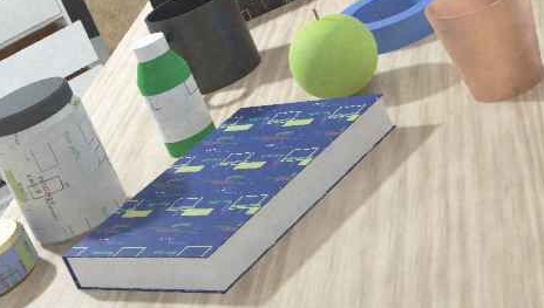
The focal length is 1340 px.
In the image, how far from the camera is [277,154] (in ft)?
3.201

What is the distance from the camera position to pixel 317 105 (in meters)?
1.034

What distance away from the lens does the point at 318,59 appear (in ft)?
3.531

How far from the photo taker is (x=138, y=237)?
0.937 meters

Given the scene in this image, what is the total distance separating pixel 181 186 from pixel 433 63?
249mm

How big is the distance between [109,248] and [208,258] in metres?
0.104

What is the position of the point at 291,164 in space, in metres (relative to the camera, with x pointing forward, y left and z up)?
(0.946, -0.014, -0.007)

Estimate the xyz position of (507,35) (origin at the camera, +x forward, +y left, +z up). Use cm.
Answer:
(94.9, -16.7, 8.4)

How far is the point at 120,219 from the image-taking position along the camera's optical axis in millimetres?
982

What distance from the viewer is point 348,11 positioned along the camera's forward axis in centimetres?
125.0

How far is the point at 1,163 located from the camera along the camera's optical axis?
1.044 m

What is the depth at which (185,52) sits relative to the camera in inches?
49.59

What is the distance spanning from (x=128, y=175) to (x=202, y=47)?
167 mm

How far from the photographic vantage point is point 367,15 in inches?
49.28

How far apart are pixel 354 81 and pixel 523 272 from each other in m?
0.369

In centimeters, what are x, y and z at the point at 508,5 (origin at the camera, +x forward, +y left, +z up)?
(94.0, -16.6, 10.5)
